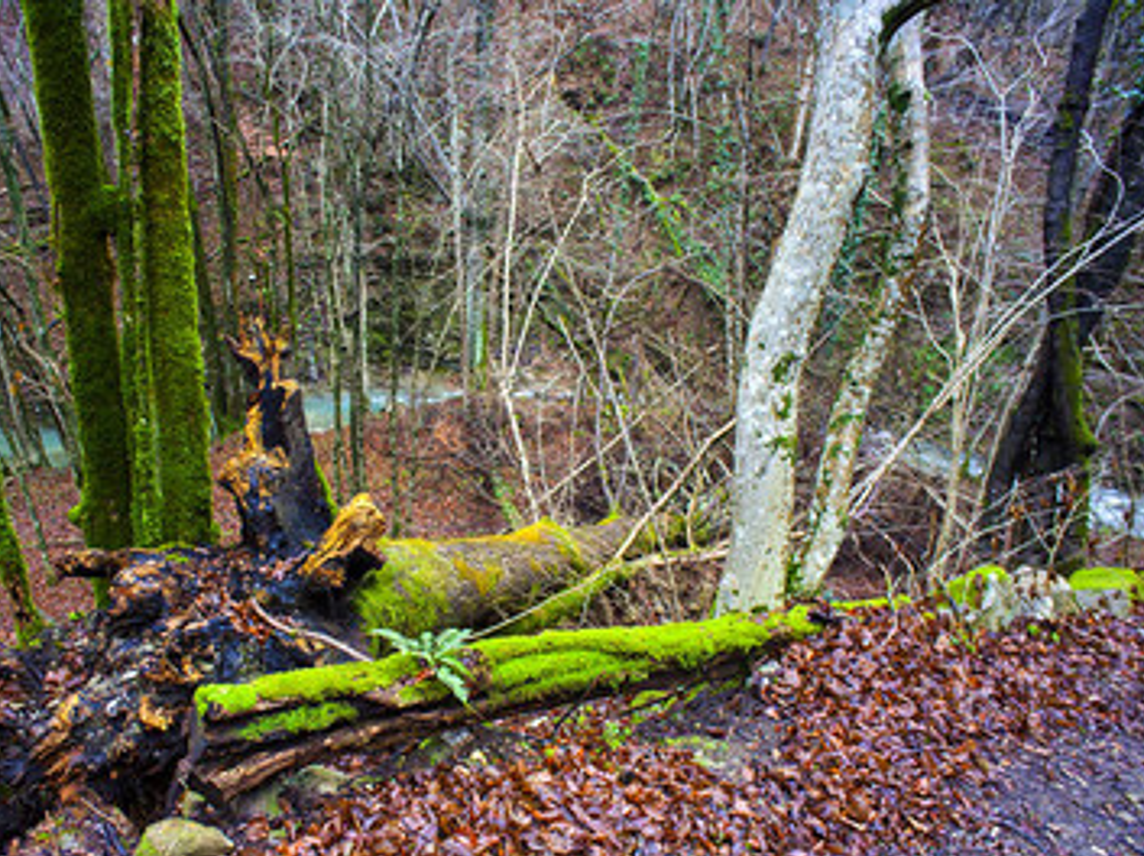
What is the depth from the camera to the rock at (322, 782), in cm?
336.9
